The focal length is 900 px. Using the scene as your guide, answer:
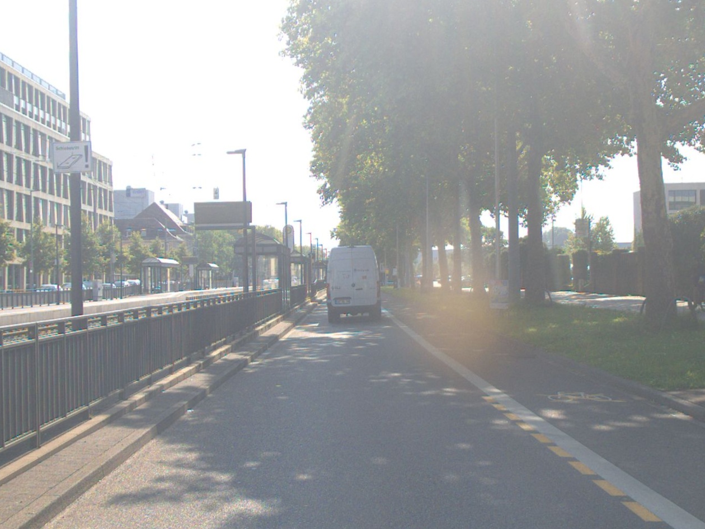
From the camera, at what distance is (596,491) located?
6525 mm

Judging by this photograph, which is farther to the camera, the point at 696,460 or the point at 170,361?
the point at 170,361

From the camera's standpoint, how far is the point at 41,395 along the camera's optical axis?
7.26 m

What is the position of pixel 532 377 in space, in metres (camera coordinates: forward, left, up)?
(14.12, -2.83, -1.68)

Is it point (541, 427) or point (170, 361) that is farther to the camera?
point (170, 361)

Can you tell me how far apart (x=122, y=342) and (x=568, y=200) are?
182ft

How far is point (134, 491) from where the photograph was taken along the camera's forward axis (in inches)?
253

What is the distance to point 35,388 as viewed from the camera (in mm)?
7180

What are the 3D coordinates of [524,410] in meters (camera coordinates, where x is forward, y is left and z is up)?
(10.66, -2.04, -1.65)

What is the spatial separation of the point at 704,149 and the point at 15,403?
1280 inches

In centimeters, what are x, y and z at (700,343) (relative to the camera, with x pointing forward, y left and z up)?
(1724, -665, -144)

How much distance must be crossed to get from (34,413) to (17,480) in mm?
974

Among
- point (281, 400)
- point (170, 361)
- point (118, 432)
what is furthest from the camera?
point (170, 361)

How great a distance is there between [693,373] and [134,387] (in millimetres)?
7622

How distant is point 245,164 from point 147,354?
13724 millimetres

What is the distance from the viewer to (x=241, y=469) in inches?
286

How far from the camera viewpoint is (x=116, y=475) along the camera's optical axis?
6.94 m

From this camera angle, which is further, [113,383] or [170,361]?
[170,361]

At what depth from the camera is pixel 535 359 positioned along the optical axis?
17.0 m

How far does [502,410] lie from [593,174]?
44.0 meters

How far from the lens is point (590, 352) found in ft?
51.7

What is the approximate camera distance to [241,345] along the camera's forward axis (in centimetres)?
1983

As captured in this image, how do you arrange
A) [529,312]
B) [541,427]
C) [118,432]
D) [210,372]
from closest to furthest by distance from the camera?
[118,432], [541,427], [210,372], [529,312]
